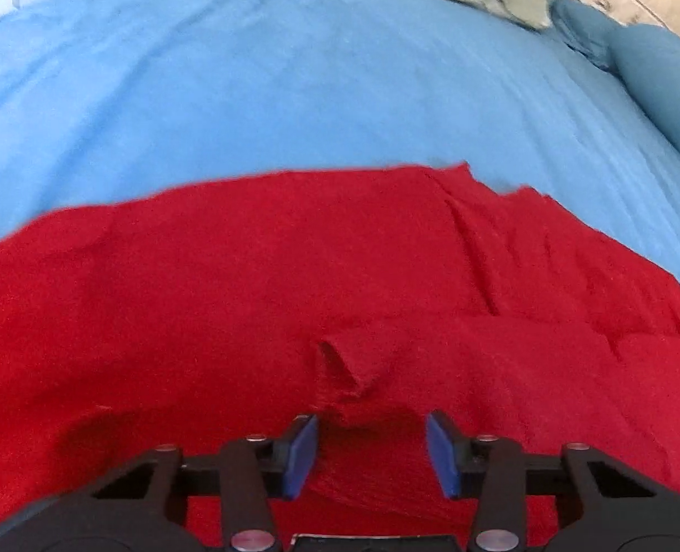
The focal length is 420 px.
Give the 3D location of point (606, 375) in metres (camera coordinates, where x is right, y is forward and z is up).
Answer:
(0.155, 0.198, -0.054)

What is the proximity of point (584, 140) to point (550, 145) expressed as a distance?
9.3 centimetres

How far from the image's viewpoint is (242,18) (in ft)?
1.337

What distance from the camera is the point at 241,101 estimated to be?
29.2cm

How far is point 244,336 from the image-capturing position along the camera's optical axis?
177 mm

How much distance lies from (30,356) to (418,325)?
184 millimetres

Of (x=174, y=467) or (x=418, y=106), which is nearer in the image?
(x=174, y=467)

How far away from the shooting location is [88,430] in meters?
0.132

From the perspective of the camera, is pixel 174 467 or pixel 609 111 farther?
pixel 609 111

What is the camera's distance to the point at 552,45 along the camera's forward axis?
748 millimetres

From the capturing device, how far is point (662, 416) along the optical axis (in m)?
0.187

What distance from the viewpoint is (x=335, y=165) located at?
0.873ft

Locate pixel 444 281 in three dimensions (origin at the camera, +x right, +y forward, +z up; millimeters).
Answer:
(57, 222, -2)

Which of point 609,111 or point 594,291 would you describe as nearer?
point 594,291

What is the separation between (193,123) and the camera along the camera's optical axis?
0.264 metres

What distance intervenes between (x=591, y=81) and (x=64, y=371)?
0.907 m

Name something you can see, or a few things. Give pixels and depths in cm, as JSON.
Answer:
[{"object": "red cloth", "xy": [214, 286], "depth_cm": 18.8}, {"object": "blue bed", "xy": [214, 70], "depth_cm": 31.5}, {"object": "pillows", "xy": [674, 86], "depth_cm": 57.4}]

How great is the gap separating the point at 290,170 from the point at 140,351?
0.474ft
